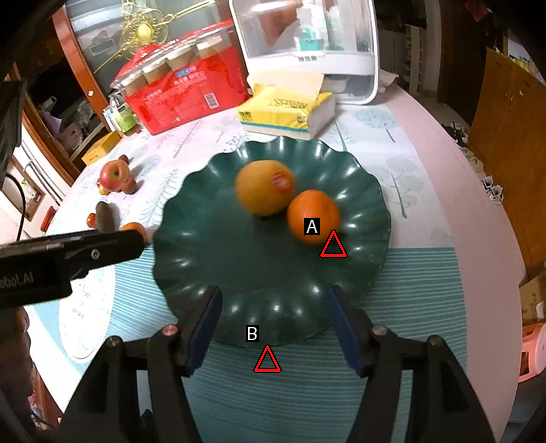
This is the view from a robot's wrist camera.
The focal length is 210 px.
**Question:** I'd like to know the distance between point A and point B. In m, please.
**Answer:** 0.115 m

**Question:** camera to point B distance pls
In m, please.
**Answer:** 0.148 m

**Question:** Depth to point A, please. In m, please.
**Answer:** 0.182 m

